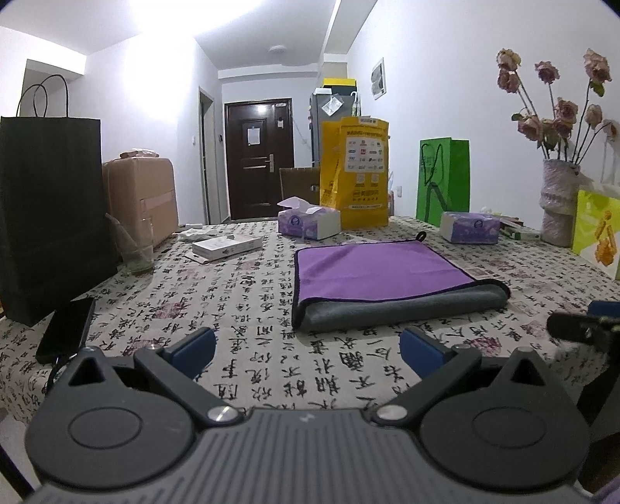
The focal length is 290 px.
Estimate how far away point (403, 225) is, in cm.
83.2
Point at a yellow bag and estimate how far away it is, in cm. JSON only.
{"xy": [353, 160], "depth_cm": 71.3}
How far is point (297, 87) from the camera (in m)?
4.369
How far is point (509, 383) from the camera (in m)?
0.061
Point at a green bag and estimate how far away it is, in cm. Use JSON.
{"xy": [444, 158], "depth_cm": 73.7}
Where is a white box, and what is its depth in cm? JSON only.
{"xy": [218, 247], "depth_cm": 57.5}
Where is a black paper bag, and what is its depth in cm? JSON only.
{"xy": [63, 198], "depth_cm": 34.6}
